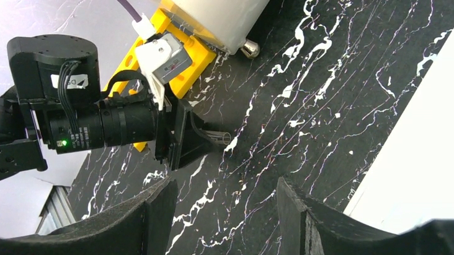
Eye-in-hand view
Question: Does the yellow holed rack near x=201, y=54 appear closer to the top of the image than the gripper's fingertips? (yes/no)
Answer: Yes

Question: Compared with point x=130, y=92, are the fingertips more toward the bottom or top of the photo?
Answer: Bottom

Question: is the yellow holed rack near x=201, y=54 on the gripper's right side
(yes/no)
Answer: No

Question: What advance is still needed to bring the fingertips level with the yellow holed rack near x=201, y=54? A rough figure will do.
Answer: 0.35 meters

